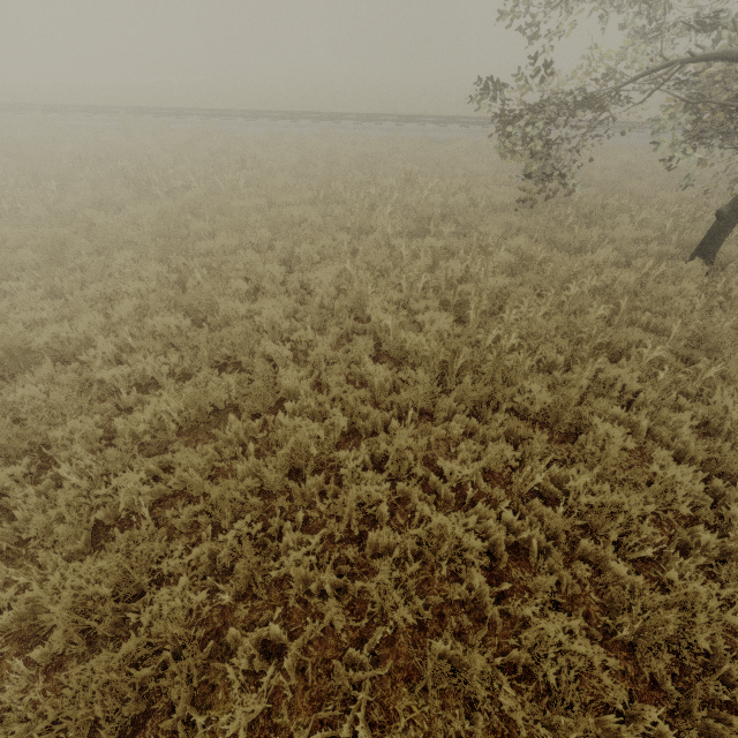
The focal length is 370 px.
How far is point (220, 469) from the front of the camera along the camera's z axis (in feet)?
14.9

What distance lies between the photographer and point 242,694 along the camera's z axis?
2.77 metres

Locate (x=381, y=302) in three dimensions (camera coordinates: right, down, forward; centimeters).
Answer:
(21, -116, 648)

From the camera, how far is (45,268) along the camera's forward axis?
7156mm

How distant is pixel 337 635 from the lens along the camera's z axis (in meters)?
3.29

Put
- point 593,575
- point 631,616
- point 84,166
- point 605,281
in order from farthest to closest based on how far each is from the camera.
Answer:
point 84,166, point 605,281, point 593,575, point 631,616

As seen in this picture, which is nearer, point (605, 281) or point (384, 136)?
point (605, 281)

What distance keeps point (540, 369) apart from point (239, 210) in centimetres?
869

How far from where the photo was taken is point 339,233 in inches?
353

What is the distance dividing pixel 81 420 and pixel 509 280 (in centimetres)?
716

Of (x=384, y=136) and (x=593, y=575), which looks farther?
(x=384, y=136)

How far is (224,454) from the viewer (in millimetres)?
4613

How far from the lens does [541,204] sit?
10477mm

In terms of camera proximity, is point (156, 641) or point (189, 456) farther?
point (189, 456)

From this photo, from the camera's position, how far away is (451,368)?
5.36m

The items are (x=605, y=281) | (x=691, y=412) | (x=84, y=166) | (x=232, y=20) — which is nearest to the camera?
(x=691, y=412)

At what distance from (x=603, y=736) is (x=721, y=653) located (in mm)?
1315

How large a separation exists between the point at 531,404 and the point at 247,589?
434 cm

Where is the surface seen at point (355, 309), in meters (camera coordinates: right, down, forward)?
(-0.24, -1.09, 6.78)

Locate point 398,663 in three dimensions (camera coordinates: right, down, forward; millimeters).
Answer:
(252, 2520, 3156)
